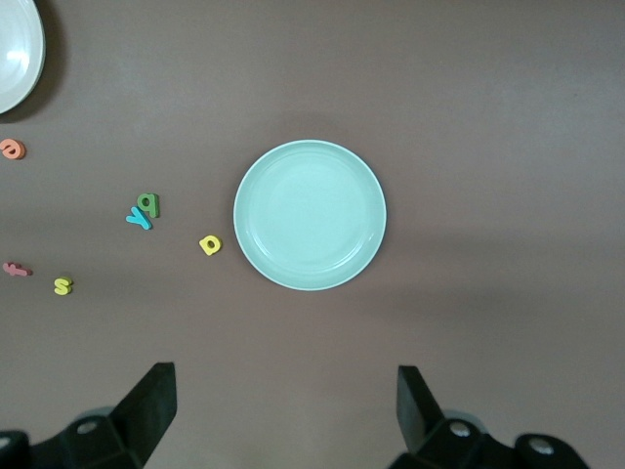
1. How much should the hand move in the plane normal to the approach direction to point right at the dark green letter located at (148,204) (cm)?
Go 21.1 cm to the left and 6.1 cm up.
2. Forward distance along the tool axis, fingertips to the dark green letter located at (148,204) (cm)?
Roughly 35.8 cm ahead of the tips.
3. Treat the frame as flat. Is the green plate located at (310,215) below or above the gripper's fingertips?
In the frame, the green plate located at (310,215) is above the gripper's fingertips.
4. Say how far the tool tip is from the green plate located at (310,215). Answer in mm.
359 mm from the fingertips.
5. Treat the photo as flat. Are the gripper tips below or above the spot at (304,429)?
The gripper tips appear above the spot at (304,429) in the photo.
